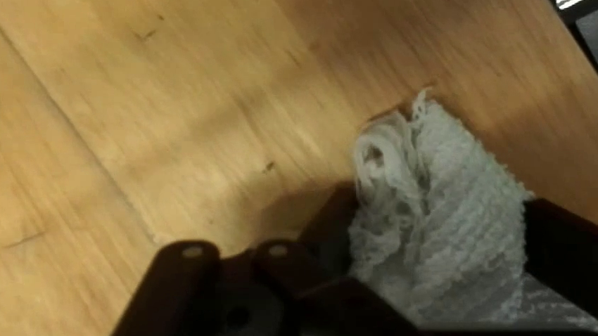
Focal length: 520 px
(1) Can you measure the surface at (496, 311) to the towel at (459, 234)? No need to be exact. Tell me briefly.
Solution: They're about 0.02 m apart.
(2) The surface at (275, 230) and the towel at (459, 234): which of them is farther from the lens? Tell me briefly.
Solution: The surface at (275, 230) is the more distant one.
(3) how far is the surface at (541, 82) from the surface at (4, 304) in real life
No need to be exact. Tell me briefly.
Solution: 0.18 m
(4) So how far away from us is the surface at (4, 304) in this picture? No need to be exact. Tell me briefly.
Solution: It's roughly 0.18 m from the lens.
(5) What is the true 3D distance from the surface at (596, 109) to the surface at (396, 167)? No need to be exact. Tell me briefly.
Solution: They're about 0.06 m apart.
